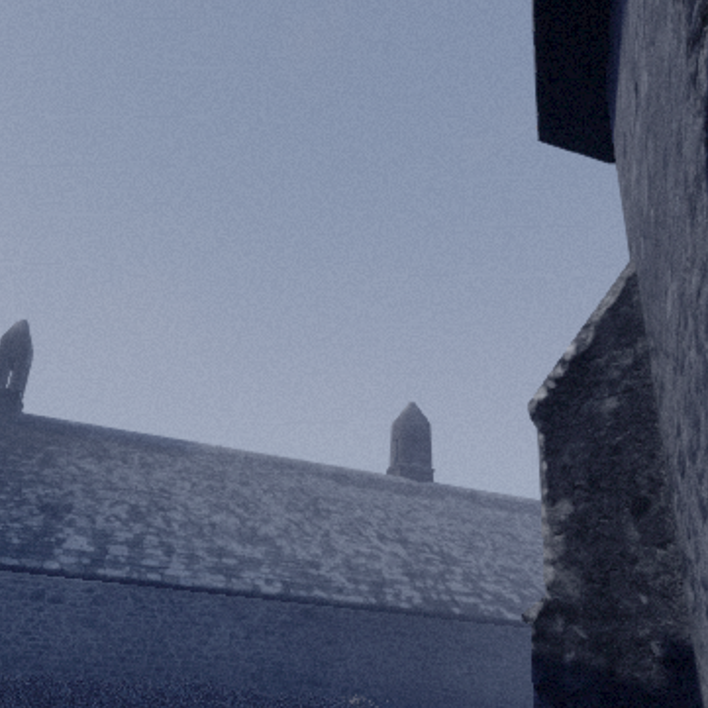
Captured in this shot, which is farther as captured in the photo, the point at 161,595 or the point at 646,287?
the point at 161,595

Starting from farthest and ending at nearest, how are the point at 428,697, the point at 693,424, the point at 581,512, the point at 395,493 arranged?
the point at 395,493, the point at 428,697, the point at 581,512, the point at 693,424

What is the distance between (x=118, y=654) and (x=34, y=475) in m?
7.26

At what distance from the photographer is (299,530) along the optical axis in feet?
76.8

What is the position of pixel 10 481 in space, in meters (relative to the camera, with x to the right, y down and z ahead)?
(-11.92, 4.44, 20.11)

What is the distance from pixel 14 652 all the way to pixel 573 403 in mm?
17319

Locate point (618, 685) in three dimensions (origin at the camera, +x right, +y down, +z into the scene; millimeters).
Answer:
(1909, 2470, 4901)

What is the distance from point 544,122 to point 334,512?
20.7 meters

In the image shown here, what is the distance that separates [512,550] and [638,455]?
79.5ft

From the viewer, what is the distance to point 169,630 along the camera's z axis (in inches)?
713

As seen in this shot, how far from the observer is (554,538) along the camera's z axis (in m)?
5.65

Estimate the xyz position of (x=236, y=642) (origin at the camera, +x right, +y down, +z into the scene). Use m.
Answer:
(-3.73, 8.95, 18.80)

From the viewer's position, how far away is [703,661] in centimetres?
428

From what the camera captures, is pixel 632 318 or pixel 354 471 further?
pixel 354 471

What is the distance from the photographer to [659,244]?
4.60 metres

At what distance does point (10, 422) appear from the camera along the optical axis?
23.2 m

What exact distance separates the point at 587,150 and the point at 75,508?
743 inches

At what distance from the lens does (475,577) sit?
24.7 meters

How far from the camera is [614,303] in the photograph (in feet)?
19.5

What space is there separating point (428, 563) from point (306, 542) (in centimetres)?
491

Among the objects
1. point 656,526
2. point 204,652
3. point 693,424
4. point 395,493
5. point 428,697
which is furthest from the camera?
point 395,493

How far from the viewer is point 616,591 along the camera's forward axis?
513cm

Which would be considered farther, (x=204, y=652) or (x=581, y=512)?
(x=204, y=652)
